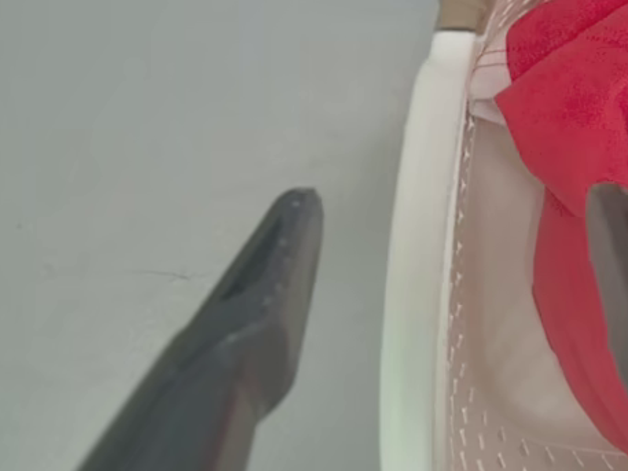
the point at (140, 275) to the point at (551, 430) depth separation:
0.042 m.
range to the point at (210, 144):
0.301 m.
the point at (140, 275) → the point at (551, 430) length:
0.183 m.
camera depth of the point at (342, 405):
0.304 m.
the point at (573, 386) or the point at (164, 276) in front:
The point at (573, 386).
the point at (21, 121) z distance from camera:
0.323 m.
